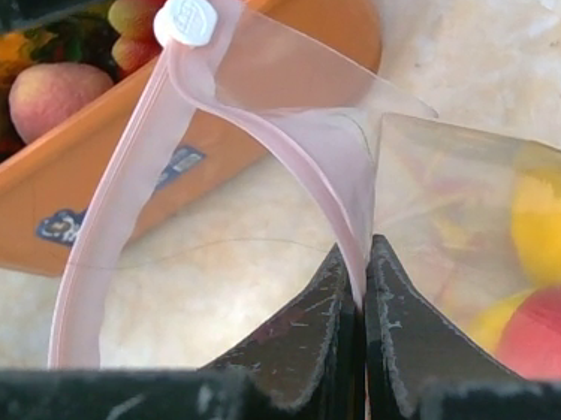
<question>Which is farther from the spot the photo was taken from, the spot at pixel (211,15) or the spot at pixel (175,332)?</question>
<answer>spot at pixel (175,332)</answer>
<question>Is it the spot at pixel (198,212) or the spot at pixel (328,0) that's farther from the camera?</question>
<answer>spot at pixel (198,212)</answer>
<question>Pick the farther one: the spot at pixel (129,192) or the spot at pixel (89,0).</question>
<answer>spot at pixel (89,0)</answer>
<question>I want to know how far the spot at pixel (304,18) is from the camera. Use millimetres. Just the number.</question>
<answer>371</answer>
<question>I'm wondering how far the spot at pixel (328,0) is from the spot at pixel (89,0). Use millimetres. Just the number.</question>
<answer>132</answer>
